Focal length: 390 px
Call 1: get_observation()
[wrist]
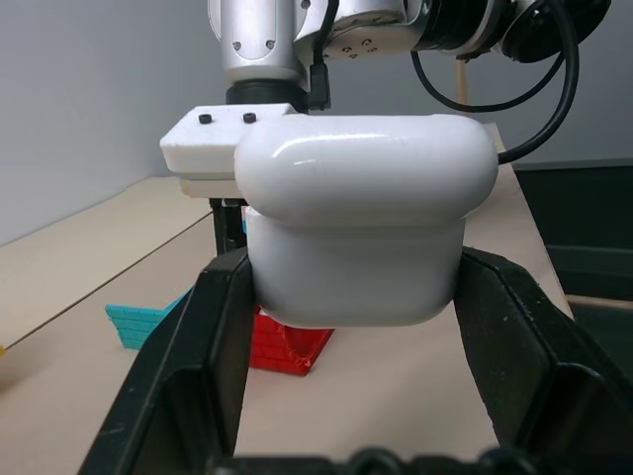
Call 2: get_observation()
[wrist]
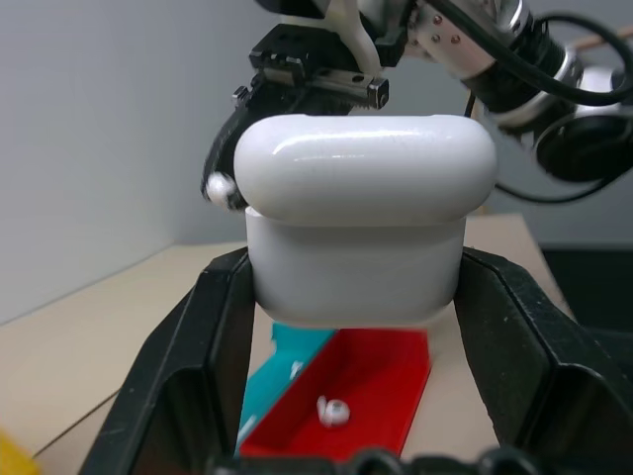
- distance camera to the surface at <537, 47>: 257 mm
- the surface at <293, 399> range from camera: 256 mm
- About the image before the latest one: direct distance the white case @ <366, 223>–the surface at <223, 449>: 50 mm
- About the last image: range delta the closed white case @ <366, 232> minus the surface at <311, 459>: 35 mm
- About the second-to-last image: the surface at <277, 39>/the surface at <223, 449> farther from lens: the surface at <277, 39>
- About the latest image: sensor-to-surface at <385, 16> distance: 209 mm
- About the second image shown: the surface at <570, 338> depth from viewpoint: 61 mm
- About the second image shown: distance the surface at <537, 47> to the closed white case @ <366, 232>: 255 mm
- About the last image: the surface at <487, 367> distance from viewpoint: 76 mm
